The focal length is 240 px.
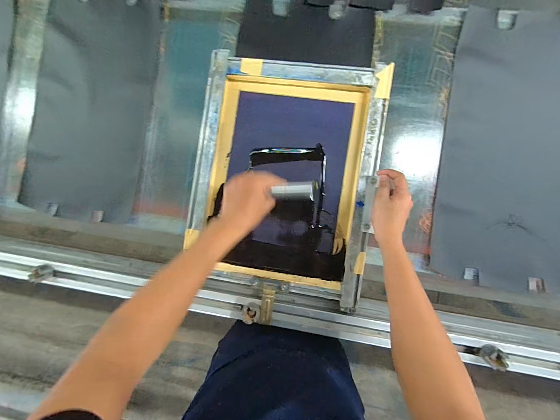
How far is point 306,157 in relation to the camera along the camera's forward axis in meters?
0.562

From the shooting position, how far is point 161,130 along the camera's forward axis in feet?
1.927

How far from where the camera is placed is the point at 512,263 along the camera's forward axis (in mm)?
514

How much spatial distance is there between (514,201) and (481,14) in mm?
416

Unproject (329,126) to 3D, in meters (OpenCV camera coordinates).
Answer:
(0.113, -0.191, 0.555)

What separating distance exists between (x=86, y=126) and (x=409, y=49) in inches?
30.77

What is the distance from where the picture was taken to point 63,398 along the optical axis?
0.796 ft

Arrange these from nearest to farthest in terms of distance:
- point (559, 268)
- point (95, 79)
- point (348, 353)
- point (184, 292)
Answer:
point (184, 292), point (559, 268), point (95, 79), point (348, 353)

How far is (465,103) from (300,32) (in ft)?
1.332

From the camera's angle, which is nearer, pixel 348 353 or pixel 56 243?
pixel 56 243

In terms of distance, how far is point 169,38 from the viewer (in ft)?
1.928

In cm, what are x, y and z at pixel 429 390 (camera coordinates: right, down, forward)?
(18.3, 22.2, 29.8)

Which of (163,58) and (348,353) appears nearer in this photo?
(163,58)

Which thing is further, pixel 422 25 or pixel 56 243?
pixel 56 243

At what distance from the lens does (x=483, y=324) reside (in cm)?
53.1

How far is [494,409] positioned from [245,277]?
5.670ft

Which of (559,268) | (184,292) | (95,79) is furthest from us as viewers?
(95,79)

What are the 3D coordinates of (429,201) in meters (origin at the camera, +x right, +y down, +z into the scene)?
(0.326, -0.019, 0.530)

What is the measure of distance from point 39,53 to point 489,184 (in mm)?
1128

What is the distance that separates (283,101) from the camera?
22.23 inches

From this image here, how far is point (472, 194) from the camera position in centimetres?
51.7

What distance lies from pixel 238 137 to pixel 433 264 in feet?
1.713

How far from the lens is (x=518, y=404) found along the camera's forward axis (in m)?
1.248
